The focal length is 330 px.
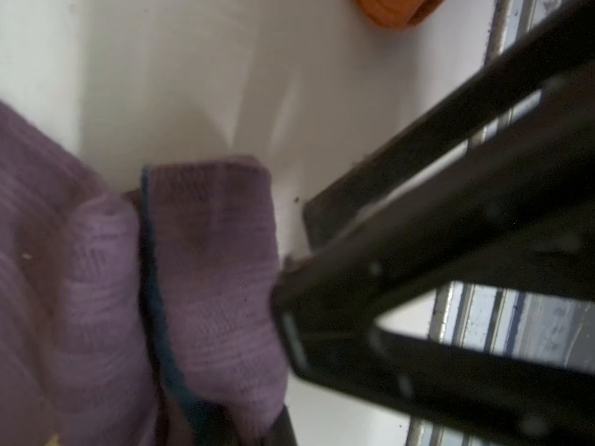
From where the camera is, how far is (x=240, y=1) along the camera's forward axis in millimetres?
96

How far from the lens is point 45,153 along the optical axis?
68mm

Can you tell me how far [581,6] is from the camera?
74 mm

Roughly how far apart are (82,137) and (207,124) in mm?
33

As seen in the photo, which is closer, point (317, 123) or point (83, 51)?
point (83, 51)

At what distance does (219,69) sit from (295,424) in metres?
0.125

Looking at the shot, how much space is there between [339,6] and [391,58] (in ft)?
0.092

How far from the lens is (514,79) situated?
3.06 inches

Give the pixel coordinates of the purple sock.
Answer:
(215, 272)

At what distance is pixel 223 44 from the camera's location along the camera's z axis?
0.311 feet

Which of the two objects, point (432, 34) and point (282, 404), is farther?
point (432, 34)

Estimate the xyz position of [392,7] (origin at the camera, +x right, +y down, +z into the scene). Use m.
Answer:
(0.029, -0.064, 0.113)

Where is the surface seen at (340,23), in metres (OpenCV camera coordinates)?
(0.013, -0.063, 0.117)

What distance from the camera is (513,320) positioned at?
0.204 metres

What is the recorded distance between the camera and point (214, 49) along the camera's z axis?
0.093 m

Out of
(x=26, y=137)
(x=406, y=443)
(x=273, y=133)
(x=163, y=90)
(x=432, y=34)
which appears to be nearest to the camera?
(x=26, y=137)

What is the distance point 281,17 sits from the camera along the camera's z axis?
0.342 feet
